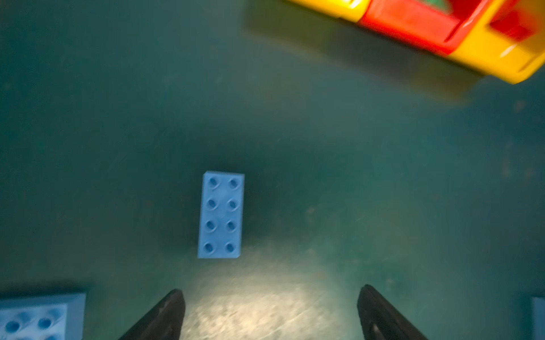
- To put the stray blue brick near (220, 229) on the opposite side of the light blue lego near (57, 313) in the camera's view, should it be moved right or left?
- left
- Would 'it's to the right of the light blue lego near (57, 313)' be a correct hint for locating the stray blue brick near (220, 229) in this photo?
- yes
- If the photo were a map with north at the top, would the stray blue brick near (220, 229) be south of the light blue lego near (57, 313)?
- no
